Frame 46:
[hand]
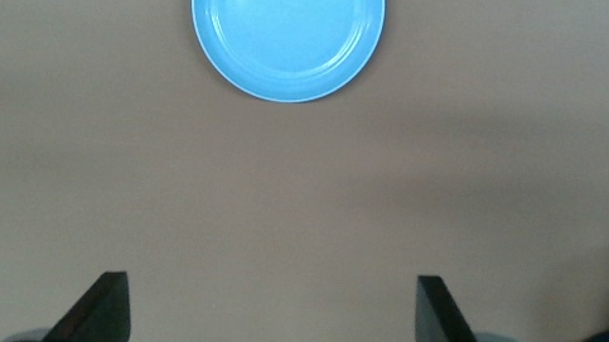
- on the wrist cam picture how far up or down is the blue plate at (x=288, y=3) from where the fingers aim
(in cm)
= 13.0 up
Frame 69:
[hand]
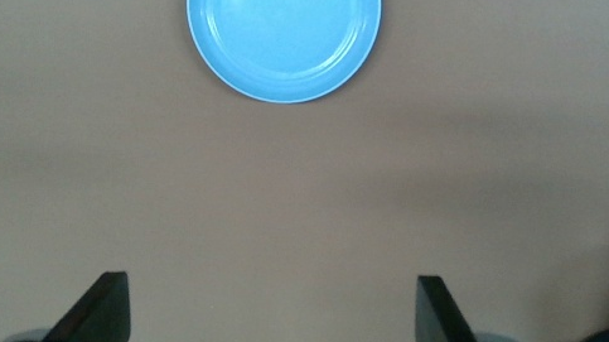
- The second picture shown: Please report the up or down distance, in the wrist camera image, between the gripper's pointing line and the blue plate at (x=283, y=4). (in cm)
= 12.8 up
